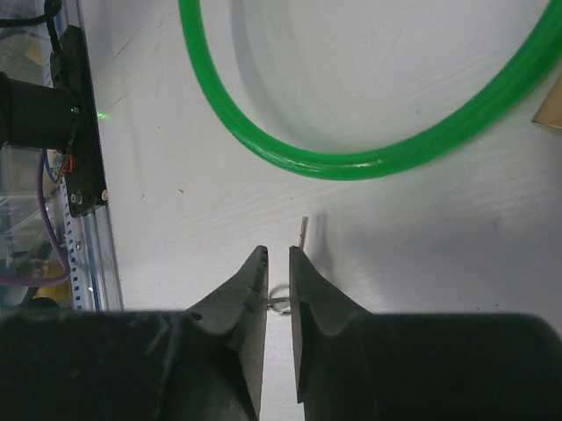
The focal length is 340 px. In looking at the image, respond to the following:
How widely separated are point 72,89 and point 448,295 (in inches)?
15.27

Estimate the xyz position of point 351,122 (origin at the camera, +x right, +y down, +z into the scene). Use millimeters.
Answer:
(34, -45, 170)

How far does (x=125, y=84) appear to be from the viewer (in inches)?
11.99

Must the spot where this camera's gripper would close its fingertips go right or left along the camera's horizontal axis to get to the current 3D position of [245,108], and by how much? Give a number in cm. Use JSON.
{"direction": "left", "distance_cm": 2.2}

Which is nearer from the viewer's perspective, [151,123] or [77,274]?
[151,123]

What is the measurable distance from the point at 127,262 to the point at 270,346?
6.78 inches

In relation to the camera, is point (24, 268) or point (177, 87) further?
point (24, 268)

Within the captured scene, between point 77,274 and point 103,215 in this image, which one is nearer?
point 103,215

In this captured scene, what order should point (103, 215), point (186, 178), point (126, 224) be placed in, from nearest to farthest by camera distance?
point (186, 178) < point (126, 224) < point (103, 215)

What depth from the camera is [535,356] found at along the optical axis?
3.2cm

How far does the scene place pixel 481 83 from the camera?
135mm

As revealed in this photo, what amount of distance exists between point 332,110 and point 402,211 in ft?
0.208

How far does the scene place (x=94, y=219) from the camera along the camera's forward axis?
0.352m

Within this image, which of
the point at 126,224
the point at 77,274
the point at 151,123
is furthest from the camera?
the point at 77,274

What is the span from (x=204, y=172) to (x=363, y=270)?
13.2 centimetres

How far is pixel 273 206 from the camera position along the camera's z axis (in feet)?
0.663

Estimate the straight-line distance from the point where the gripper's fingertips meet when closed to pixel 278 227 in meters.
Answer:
0.051

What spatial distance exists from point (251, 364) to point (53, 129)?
355 mm

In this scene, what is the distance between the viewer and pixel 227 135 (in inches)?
8.83

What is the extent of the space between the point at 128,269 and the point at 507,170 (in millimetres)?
296

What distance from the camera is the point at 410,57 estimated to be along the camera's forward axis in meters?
0.151

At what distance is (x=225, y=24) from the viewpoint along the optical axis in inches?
8.79

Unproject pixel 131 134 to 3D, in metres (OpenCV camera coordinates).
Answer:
(-0.133, -0.069, 0.300)

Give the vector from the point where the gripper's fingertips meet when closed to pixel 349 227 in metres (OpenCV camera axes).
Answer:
(0.035, -0.010, 0.023)

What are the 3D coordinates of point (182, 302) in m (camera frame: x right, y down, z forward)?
(-0.076, 0.068, 0.260)

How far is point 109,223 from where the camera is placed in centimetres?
33.2

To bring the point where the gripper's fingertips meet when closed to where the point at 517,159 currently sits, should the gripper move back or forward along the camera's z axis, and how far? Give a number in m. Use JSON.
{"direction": "back", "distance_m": 0.021}
